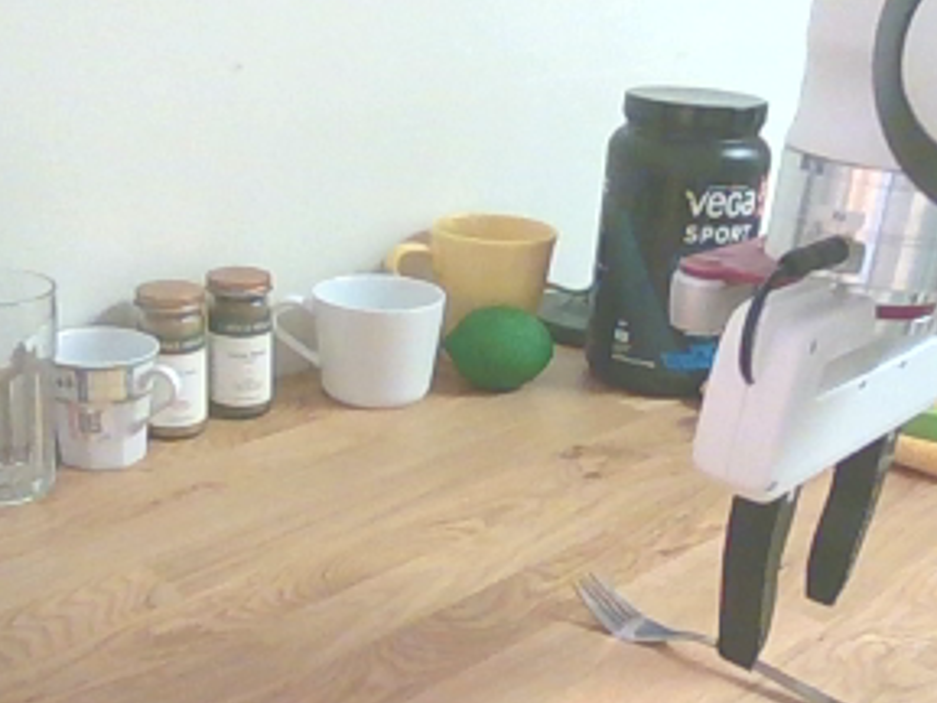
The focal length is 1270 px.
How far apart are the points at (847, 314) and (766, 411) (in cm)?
5.4
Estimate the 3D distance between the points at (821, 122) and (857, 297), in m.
0.071
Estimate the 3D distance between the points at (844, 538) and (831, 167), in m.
0.204
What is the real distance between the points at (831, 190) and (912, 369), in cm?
11.8
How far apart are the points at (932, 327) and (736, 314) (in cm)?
15.0
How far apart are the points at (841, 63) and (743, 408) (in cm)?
13.8
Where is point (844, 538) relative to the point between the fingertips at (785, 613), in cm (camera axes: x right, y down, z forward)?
3.3, -3.6, 1.2
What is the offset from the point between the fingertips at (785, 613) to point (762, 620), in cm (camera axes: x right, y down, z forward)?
-2.6, -0.2, -4.9
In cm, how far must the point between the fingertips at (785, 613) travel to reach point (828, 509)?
5.8
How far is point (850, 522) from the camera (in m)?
0.623
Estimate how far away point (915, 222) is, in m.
0.494
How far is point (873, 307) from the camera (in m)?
0.517
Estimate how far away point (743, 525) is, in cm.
55.2
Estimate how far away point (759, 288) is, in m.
0.473
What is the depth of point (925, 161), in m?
0.397
